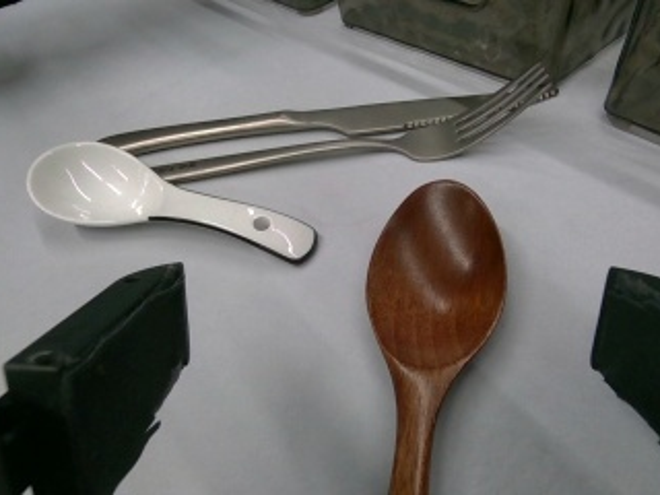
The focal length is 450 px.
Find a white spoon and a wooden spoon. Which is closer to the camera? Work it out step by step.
White spoon: at (93, 182), depth: about 19.5 cm
Wooden spoon: at (436, 269), depth: about 13.7 cm
Depths: 13.7 < 19.5
Answer: wooden spoon
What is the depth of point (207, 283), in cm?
16.4
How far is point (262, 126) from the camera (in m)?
0.217
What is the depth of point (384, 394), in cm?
12.6
